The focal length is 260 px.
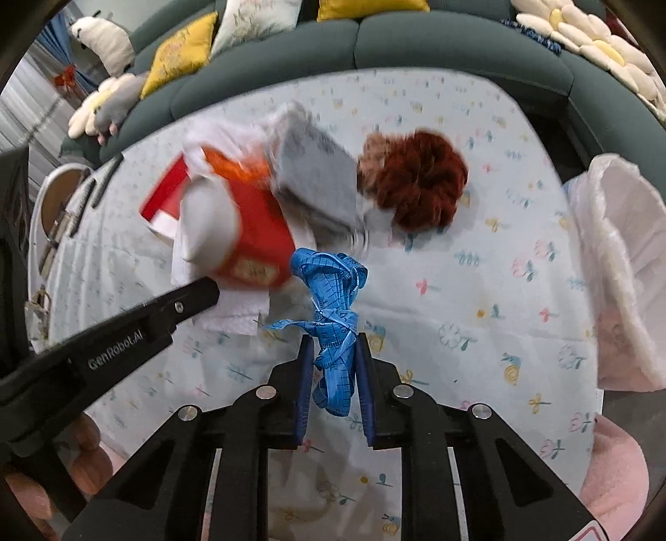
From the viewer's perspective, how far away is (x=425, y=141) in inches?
6.69

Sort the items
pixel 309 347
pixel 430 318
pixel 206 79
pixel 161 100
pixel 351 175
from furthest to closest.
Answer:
pixel 161 100 → pixel 206 79 → pixel 351 175 → pixel 430 318 → pixel 309 347

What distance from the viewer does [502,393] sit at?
13.0 cm

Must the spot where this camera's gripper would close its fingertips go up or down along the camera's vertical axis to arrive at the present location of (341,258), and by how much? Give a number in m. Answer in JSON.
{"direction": "up", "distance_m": 0.047}

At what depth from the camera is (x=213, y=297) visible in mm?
145

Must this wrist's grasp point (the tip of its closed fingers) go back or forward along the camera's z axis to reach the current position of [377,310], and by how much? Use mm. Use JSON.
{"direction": "forward", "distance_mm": 41}

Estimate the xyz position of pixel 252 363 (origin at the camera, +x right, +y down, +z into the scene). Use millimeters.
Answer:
(-60, 61, 175)

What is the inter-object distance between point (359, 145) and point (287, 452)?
270 mm

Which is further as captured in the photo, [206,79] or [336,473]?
[206,79]

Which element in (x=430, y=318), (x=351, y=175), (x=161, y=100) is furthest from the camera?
(x=161, y=100)

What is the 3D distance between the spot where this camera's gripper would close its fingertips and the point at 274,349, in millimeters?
65

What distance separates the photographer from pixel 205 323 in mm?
152

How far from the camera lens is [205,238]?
0.126 metres

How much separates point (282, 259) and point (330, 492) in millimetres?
162

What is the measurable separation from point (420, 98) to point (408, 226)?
0.658 feet

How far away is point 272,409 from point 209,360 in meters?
0.138

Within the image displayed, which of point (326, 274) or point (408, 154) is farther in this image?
point (408, 154)

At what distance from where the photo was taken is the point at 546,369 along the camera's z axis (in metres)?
0.124

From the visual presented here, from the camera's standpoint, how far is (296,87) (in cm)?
30.9

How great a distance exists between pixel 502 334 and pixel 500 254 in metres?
0.058

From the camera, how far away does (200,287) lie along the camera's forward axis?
0.135 m

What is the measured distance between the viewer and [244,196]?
0.496 feet

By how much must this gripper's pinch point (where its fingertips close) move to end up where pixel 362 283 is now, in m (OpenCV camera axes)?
(0.013, -0.035, 0.001)

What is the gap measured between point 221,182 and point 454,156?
16.5 centimetres

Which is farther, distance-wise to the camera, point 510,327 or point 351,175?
point 351,175

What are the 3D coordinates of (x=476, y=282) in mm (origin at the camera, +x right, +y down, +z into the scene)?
(98, 2, 160)

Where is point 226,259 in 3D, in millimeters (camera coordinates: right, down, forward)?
(-62, -12, 138)
